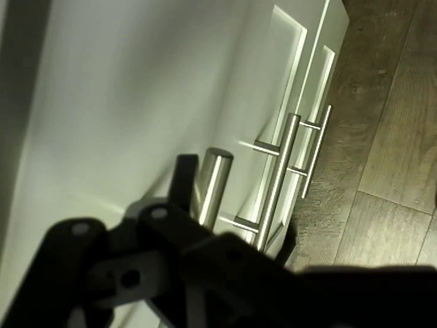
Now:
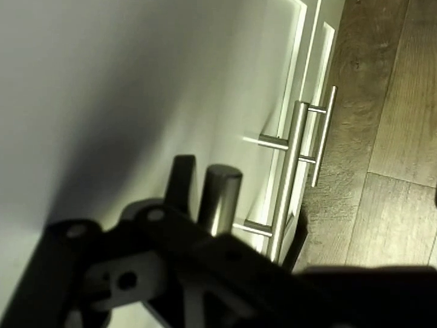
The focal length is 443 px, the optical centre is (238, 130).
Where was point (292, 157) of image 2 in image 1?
[282, 162]
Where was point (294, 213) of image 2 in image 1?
[283, 223]
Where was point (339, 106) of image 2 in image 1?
[335, 125]
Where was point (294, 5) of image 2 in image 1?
[295, 28]
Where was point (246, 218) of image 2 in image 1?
[237, 215]
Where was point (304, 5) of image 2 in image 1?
[305, 29]
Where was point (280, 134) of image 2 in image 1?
[274, 142]
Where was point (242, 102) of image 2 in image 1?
[240, 108]
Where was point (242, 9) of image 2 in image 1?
[246, 30]
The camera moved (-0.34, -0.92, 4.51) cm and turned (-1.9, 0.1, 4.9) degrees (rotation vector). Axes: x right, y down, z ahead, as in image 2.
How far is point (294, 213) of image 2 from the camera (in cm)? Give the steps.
Same point in image 1: (283, 223)
Lens distortion: small
Without the rotation = (283, 223) rotated by (1.9, -0.1, -4.9) degrees = (289, 204)
Parallax in y = 204 − 213 = -9 px, too small to triangulate
Depth by eye ≈ 75.4 cm
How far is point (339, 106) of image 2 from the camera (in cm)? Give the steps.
Same point in image 1: (335, 125)
Lens distortion: small
Without the rotation = (335, 125) rotated by (1.9, -0.1, -4.9) degrees = (333, 102)
Parallax in x = 333 − 339 = -6 px, too small to triangulate
Depth by eye ≈ 91.5 cm
